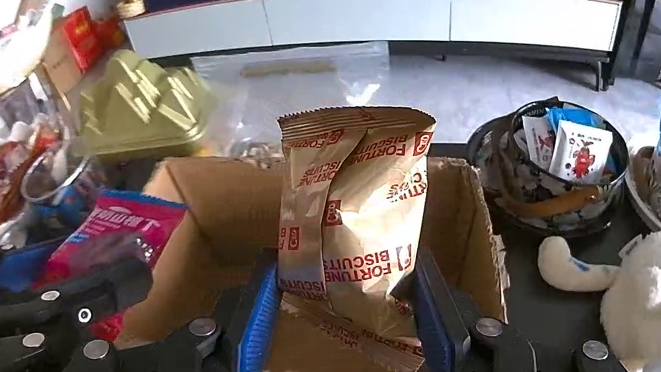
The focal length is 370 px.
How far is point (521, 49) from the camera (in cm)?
118.5
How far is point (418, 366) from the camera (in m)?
0.106
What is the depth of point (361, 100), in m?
0.365
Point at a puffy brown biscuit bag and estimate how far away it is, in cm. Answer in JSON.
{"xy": [354, 194], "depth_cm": 10.0}
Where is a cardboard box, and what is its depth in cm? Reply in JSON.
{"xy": [204, 262], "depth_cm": 32.2}
